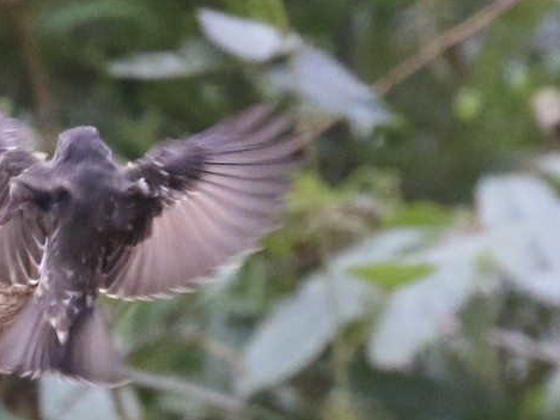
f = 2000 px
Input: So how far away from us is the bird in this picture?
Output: about 89.4 cm
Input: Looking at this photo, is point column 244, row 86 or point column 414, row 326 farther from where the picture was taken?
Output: point column 244, row 86
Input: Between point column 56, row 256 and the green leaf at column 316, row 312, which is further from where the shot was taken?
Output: the green leaf at column 316, row 312
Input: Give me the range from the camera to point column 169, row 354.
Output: about 136.2 cm
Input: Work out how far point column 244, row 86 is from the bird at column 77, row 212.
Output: about 58.8 cm
